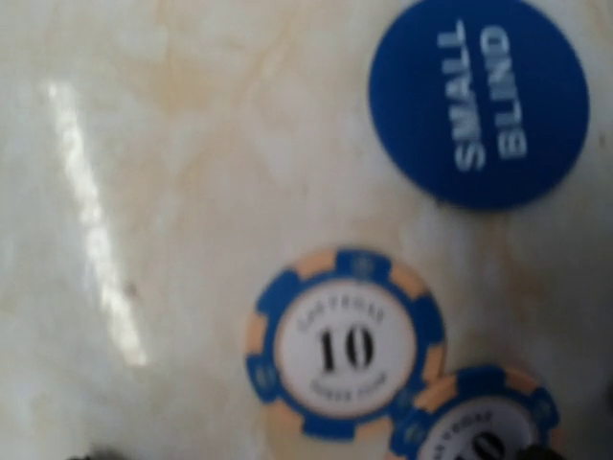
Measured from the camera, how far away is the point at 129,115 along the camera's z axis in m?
0.095

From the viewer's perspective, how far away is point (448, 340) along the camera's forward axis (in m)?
0.097

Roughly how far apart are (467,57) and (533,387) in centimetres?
7.1

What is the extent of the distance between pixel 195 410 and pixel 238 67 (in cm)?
7.1

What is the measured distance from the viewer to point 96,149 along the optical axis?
95 mm

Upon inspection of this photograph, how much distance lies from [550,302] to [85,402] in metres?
0.101

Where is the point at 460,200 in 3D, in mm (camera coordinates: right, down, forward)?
(32, -6, 95)

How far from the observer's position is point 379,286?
95 millimetres

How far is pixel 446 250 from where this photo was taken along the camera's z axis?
9.7 centimetres

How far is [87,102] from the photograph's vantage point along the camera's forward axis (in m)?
0.095

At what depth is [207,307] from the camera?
96 millimetres

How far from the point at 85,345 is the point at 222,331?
0.029m

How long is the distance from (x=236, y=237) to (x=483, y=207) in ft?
0.164

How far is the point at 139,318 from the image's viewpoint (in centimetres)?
9.6

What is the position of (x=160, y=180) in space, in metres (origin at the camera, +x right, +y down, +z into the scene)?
(-0.028, -0.010, 0.096)

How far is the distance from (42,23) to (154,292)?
64mm

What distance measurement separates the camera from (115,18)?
9.5cm

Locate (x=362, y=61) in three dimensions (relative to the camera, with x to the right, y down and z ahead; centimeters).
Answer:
(1.2, -3.4, 9.6)
